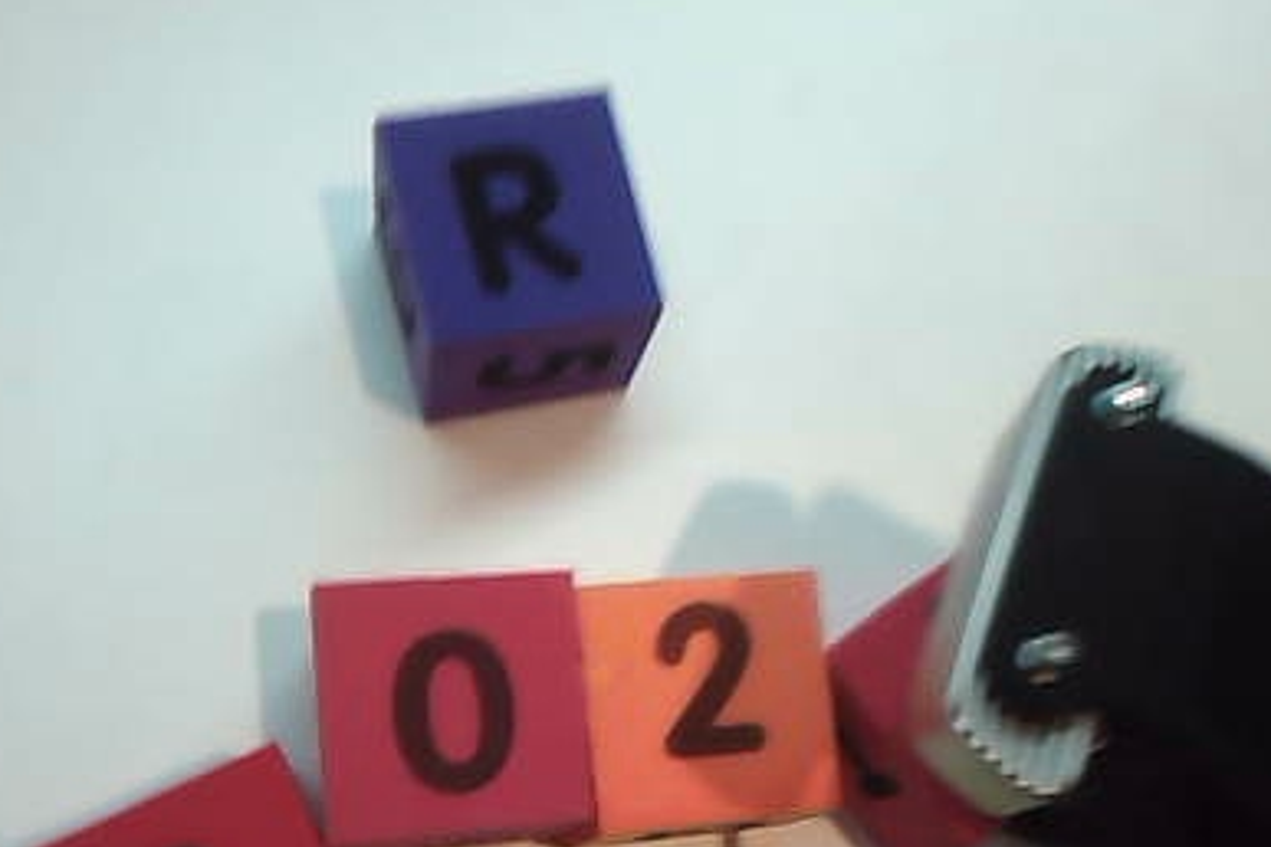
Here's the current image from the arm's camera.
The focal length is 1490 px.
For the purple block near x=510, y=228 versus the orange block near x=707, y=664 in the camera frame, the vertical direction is up.
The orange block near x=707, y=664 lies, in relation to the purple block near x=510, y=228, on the right side of it in the image.
